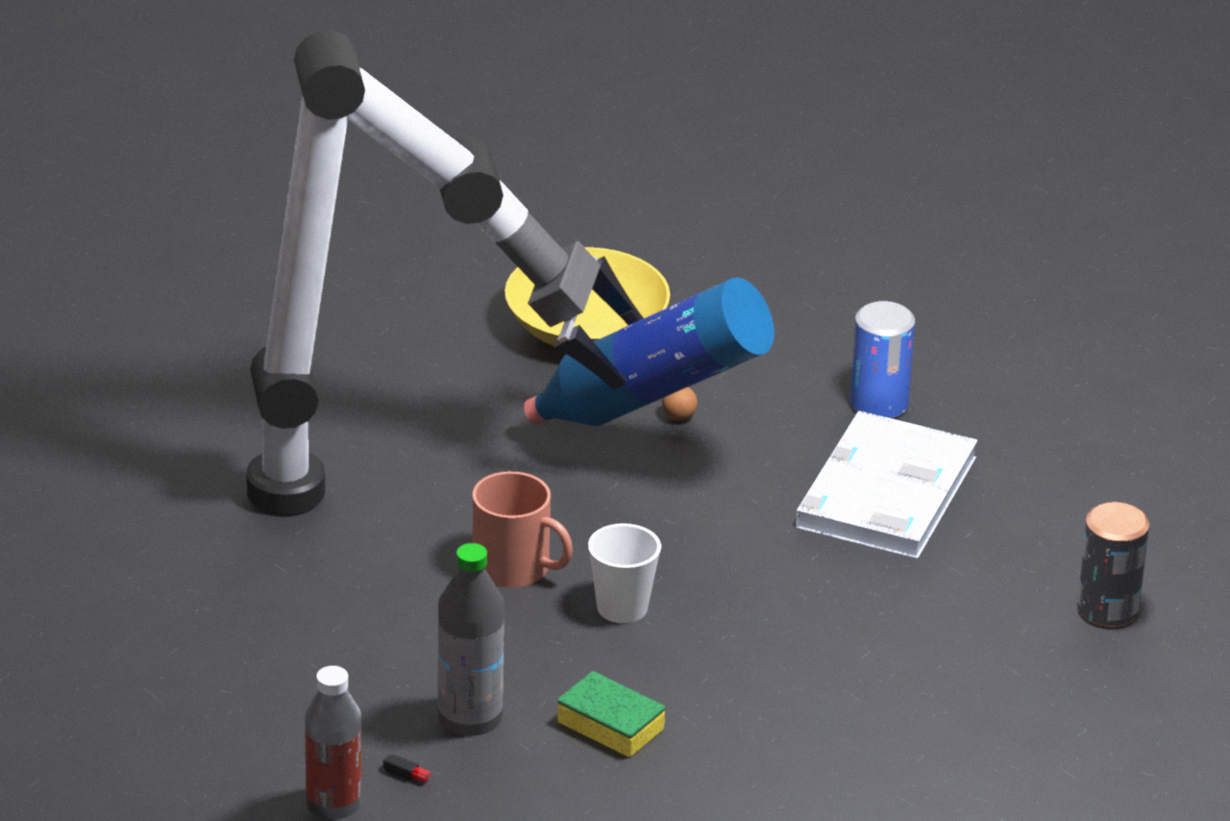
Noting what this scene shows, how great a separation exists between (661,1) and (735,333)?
1126mm

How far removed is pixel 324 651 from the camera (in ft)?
16.033

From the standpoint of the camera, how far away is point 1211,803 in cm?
472.3

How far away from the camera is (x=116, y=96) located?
227.70 inches

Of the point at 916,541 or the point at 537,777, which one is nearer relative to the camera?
the point at 537,777

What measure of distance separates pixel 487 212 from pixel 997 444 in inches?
26.46

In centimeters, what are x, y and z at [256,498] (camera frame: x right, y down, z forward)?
(-39.1, 9.6, 507.9)

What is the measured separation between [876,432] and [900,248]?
0.416m

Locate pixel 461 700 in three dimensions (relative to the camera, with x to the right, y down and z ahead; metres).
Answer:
(-0.156, 0.295, 4.753)

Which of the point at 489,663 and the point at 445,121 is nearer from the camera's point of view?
the point at 489,663

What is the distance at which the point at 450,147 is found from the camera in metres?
4.915

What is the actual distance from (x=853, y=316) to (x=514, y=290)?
397mm

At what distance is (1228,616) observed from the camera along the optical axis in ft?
16.330

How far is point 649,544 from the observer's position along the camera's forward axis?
4.938 m

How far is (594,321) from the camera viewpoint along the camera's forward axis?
5.398 metres

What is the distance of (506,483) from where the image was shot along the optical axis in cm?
500.4

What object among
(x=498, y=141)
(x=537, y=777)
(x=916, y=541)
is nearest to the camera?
(x=537, y=777)
